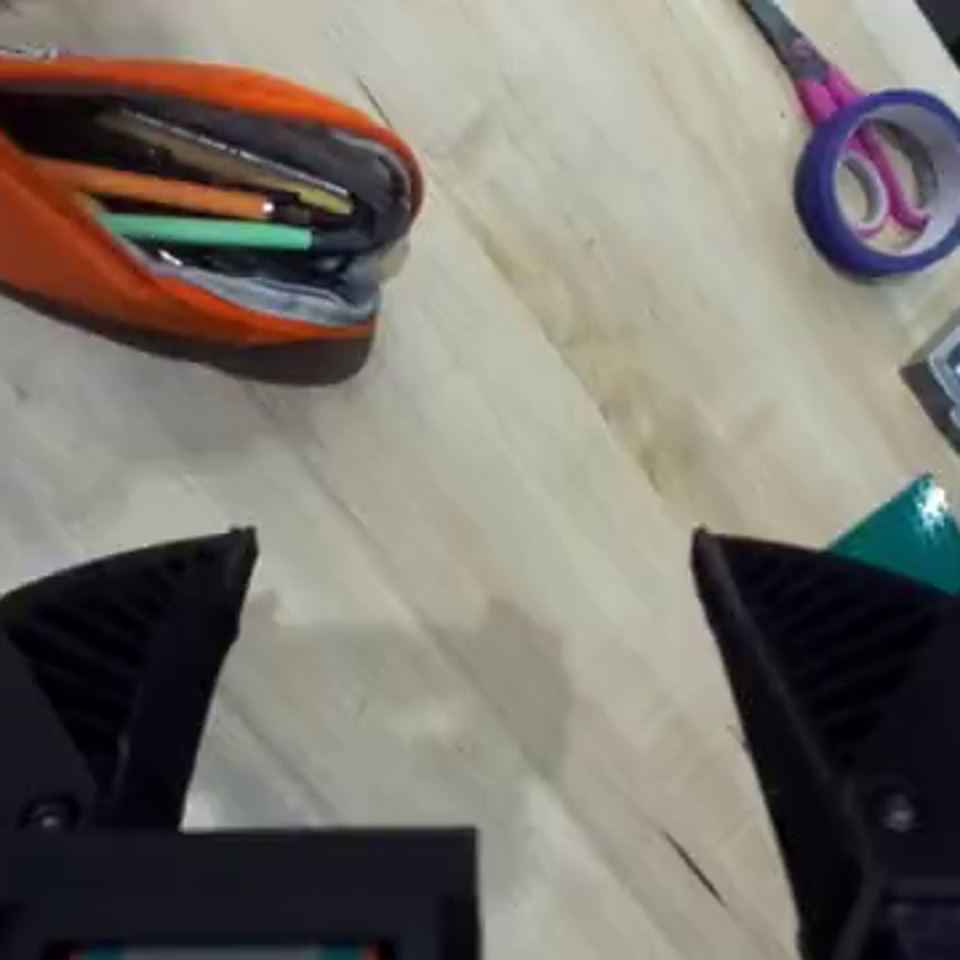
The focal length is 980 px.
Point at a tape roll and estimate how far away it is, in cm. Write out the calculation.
Position in the image: (929, 134)
Edges: (850, 107), (929, 265)
Apparent size = √((929 - 850)² + (265 - 107)²) = 177 px
Actual size ≈ 9.4 cm
Depth = focal length · actual size / apparent size = 980 · 9.4 / 177 = 52.0 cm
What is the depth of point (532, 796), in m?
0.470
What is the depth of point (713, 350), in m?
0.517
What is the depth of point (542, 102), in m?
0.500
